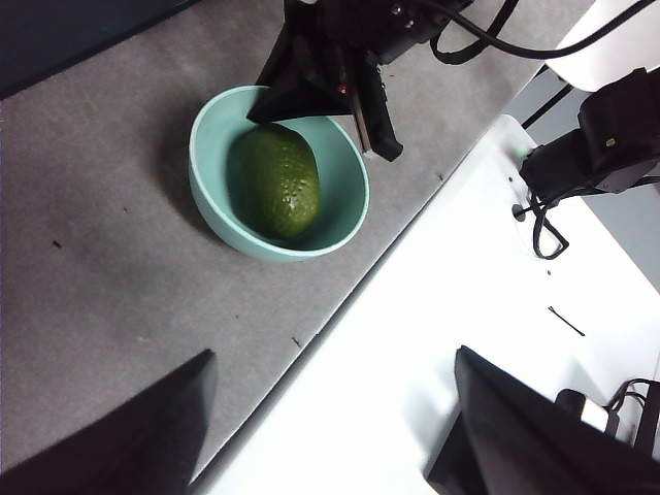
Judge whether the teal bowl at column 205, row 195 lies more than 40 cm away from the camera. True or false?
false
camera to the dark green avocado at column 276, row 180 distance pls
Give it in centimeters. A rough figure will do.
~29 cm
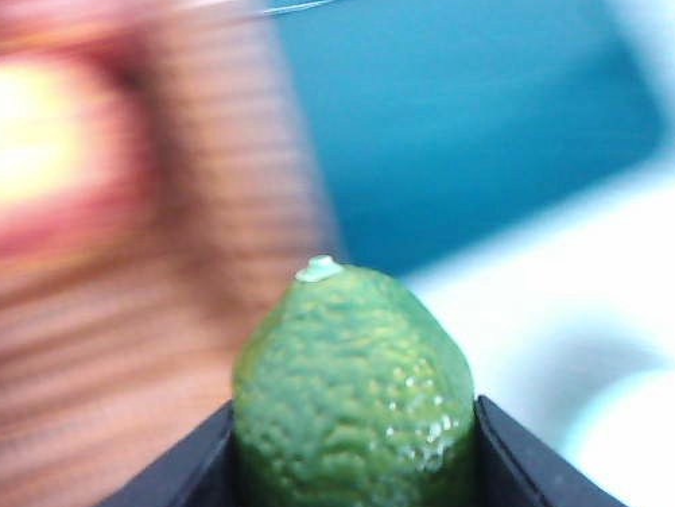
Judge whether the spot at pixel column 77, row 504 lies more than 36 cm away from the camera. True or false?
false
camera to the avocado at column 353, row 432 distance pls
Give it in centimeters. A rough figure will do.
~9 cm
